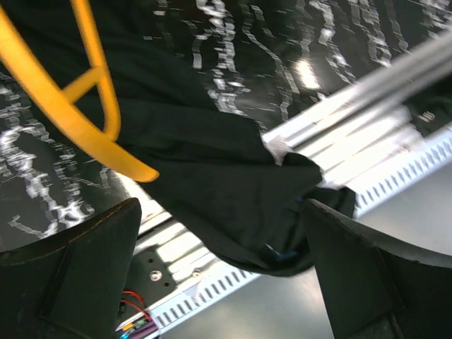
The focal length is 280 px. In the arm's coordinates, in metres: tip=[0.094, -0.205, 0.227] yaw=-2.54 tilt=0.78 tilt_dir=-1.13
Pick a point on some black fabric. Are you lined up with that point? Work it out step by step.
Black fabric: pixel (222, 183)
Spot straight below the gripper: (201, 175)
Error right in the picture ~ 0.023 m
Error up in the picture ~ -0.010 m
Picture right, in the arm's axes = (cos(yaw), sin(yaw)) = (cos(-2.54), sin(-2.54)) = (-0.824, -0.566)
Picture up, in the arm's axes = (-sin(yaw), cos(yaw)) = (0.566, -0.824)
Move = error right * picture right + error up * picture up = 0.023 * (-0.824, -0.566) + (-0.010) * (0.566, -0.824) = (-0.025, -0.005) m
New position = tip + move = (0.094, -0.205) + (-0.025, -0.005) = (0.069, -0.210) m
Distance to move = sqrt((-0.025)**2 + (-0.005)**2) = 0.025 m
Lined up (within 0.02 m)? 0.025 >= 0.02, so no
